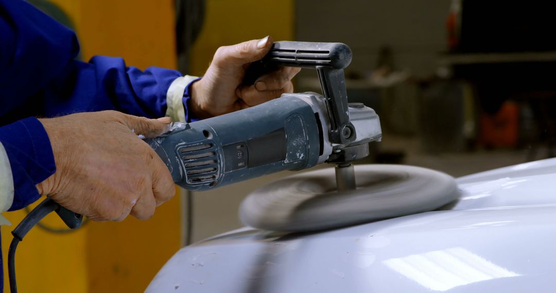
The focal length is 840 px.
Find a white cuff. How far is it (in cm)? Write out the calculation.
Pixel: (177, 97)
Edge pixels: (172, 120), (182, 76)
Apparent size = √((182 - 172)² + (120 - 76)²) = 45 px
Actual size ≈ 5.4 cm
Distance = focal length · actual size / apparent size = 840 · 5.4 / 45 = 100.8 cm
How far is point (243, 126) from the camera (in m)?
0.80
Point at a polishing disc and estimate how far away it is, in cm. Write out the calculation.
Pixel: (349, 204)
Edge pixels: (240, 211), (454, 185)
Apparent size = √((454 - 240)² + (211 - 185)²) = 216 px
Actual size ≈ 22.1 cm
Distance = focal length · actual size / apparent size = 840 · 22.1 / 216 = 85.9 cm
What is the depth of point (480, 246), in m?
0.73
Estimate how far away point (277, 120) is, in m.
0.82
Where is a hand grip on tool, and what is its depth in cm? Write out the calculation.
Pixel: (327, 75)
Edge pixels: (276, 42), (354, 131)
Apparent size = √((354 - 276)² + (131 - 42)²) = 118 px
Actual size ≈ 11.8 cm
Distance = focal length · actual size / apparent size = 840 · 11.8 / 118 = 84.0 cm
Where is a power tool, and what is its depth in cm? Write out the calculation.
Pixel: (276, 128)
Edge pixels: (167, 166), (359, 103)
Apparent size = √((359 - 167)² + (166 - 103)²) = 202 px
Actual size ≈ 19.7 cm
Distance = focal length · actual size / apparent size = 840 · 19.7 / 202 = 81.9 cm
